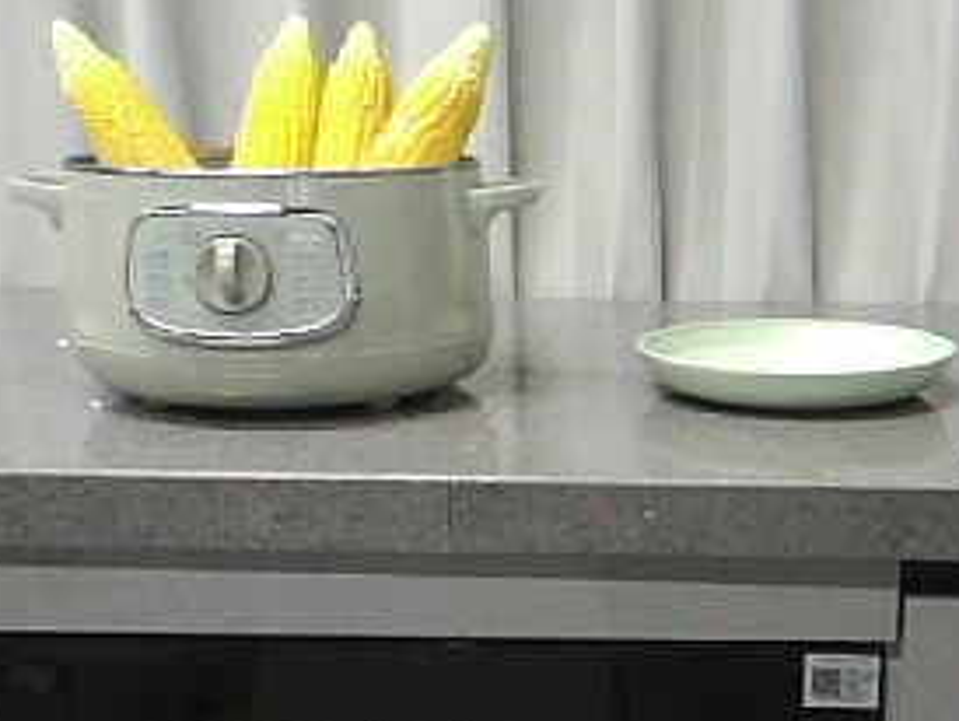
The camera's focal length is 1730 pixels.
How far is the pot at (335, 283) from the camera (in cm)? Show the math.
Actual size: about 23.1 cm
Opposite edges: (68, 283), (488, 283)
Apparent size = 488 - 68 = 420 px
Depth = focal length * actual size / apparent size = 1730 * 23.1 / 420 = 95.2 cm
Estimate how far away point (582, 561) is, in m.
0.875
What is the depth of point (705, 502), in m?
0.855
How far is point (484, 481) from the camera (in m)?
0.855
